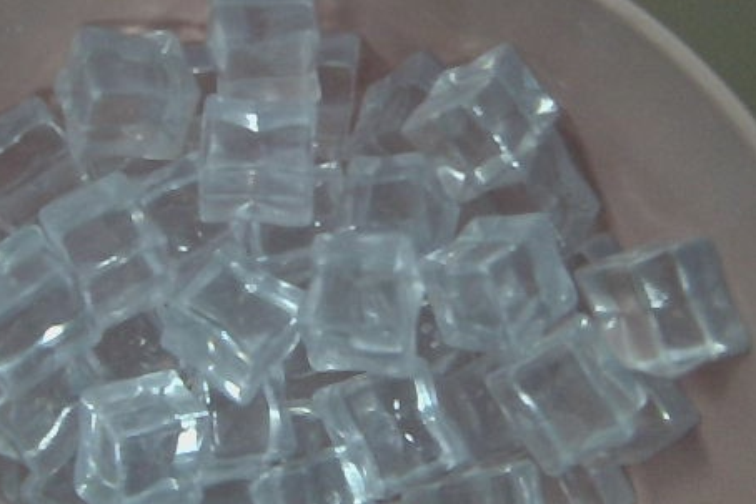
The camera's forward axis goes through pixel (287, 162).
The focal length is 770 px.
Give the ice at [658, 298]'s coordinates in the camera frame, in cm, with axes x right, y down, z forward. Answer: (7.7, 2.8, 16.0)
